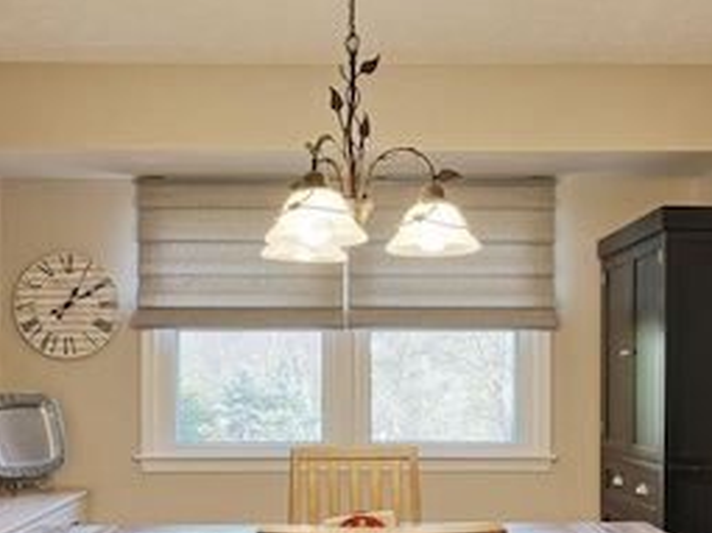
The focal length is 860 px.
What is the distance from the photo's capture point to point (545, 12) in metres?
2.95

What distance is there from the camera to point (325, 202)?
189 cm

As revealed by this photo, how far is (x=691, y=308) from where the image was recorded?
10.1 feet

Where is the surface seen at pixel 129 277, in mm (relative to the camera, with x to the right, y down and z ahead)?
(-1008, 63, 3833)

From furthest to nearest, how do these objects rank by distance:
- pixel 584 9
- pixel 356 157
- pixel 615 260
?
pixel 615 260 > pixel 584 9 > pixel 356 157

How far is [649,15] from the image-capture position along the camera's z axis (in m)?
2.98

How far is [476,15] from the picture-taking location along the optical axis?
297 cm

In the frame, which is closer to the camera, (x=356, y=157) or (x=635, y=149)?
(x=356, y=157)

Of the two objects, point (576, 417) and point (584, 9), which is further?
point (576, 417)

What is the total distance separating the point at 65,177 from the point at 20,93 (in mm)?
522

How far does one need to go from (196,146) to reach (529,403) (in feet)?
5.97

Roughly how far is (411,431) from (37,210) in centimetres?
195

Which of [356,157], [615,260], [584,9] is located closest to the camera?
[356,157]

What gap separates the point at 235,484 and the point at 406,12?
2097 millimetres

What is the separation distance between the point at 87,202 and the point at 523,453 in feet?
7.36

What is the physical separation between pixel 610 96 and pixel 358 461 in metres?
1.74

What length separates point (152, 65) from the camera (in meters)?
3.41

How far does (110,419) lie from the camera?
3762mm

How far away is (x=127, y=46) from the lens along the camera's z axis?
10.7ft

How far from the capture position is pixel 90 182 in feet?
12.7

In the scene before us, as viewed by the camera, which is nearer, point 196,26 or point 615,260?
point 196,26

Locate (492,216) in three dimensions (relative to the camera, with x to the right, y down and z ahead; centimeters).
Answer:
(60, -21, 381)

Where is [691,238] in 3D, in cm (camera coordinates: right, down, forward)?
(120, -9, 309)
